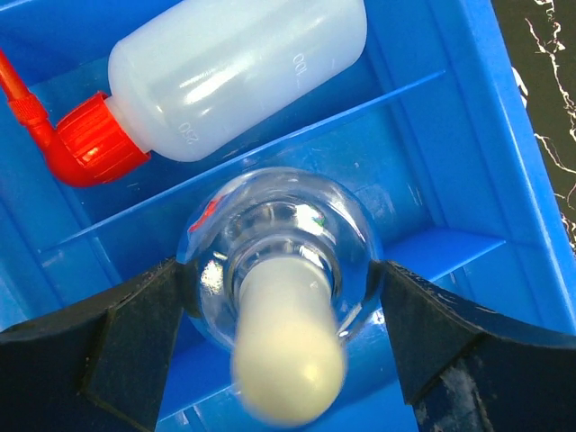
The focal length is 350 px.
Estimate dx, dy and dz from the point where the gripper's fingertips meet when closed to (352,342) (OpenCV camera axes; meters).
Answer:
(0.041, 0.057, 0.066)

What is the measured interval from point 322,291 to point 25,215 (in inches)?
4.34

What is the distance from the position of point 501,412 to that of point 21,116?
0.177m

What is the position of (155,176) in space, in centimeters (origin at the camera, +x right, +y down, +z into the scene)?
(-7.3, -2.3, 19.0)

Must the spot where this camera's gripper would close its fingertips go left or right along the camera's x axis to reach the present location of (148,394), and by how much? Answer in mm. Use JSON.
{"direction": "left", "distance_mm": 40}

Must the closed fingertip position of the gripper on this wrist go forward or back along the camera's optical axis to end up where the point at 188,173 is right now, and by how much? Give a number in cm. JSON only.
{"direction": "forward", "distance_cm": 4.4}

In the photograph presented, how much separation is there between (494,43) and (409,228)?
0.112 m

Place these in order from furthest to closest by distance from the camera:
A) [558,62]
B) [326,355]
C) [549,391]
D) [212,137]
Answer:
[558,62] > [212,137] > [326,355] > [549,391]

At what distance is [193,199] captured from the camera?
193 mm

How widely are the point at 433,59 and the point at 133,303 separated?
6.00 inches

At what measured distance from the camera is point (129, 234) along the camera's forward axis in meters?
0.187

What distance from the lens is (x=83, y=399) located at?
0.232ft

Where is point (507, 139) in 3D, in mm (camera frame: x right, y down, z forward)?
(84, -31, 135)

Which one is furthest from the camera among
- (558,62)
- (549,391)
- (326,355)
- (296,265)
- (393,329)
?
(558,62)

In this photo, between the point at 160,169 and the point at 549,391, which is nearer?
the point at 549,391

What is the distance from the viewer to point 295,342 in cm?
7.7

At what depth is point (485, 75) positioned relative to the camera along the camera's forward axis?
0.131 metres

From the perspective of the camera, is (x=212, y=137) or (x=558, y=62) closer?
(x=212, y=137)

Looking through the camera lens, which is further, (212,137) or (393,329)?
(212,137)

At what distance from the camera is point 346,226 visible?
0.408ft

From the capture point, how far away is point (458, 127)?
0.158 meters

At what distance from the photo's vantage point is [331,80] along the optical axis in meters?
0.196

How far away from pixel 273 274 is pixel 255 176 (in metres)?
0.048

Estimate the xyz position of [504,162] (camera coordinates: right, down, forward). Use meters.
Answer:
(0.087, -0.023, 0.140)

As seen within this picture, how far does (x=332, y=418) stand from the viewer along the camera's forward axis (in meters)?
0.214

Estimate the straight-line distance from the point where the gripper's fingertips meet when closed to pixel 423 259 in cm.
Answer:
7.6

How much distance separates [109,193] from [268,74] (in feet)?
0.351
